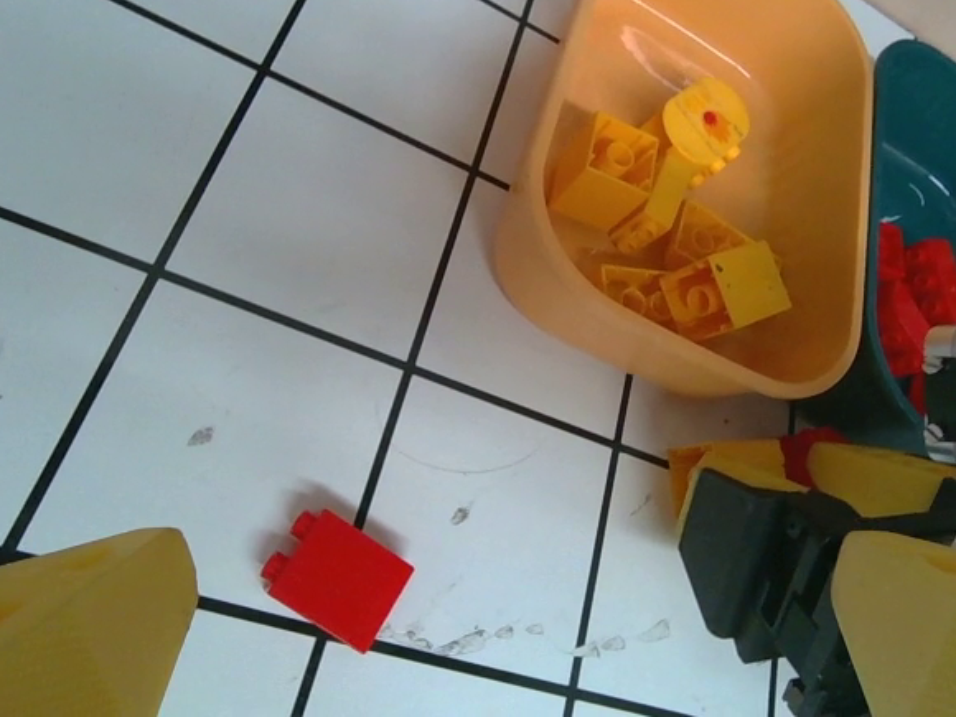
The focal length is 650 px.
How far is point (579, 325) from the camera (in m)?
0.26
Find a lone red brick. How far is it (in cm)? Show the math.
Location: (338, 577)
Edges: (291, 547), (390, 613)
Span in the image = √((390 - 291)² + (613 - 547)²) = 119 px
Actual span ≈ 4.0 cm
Distance from the camera = focal length × actual span / span in the image = 650 × 4.0 / 119 = 21.8 cm
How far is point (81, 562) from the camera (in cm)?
7.9
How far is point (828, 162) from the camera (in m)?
0.34
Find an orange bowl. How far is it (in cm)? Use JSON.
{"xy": [533, 239], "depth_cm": 24.0}
